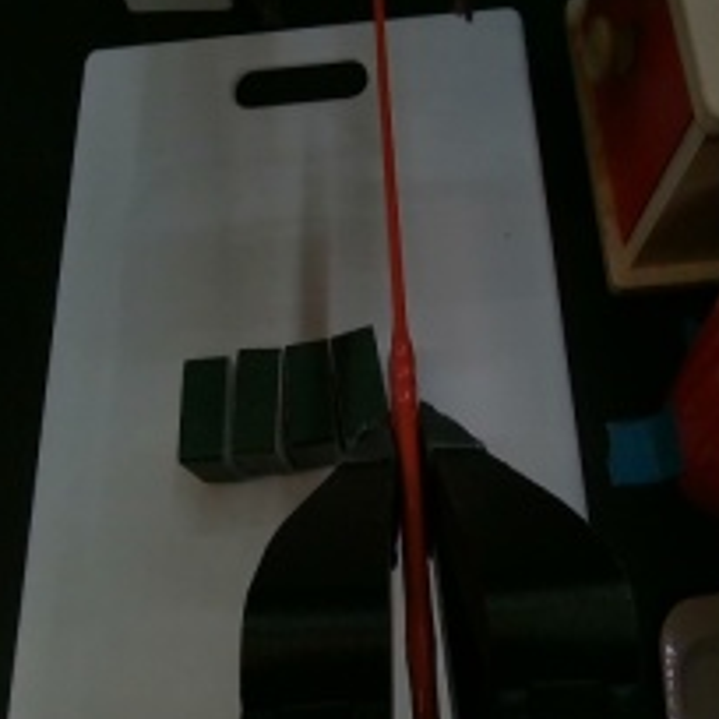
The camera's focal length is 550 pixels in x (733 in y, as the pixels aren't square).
Query: From where the camera is, is the spot at pixel (463,266) the more distant one compared to the spot at pixel (357,382)?
Result: Yes.
Query: What's the straight distance from the spot at pixel (431,287) over to the spot at pixel (174,428)? Tell me briefly.
Result: Looks like 14.5cm.
Query: Distance from the spot at pixel (357,382) to the spot at pixel (160,689)? Tell me briefly.
Result: Around 13.8cm.
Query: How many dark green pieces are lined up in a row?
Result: Four pieces
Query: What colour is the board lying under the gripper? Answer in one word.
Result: White
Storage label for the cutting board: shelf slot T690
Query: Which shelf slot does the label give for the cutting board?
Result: Slot T690
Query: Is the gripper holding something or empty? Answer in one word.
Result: Holding
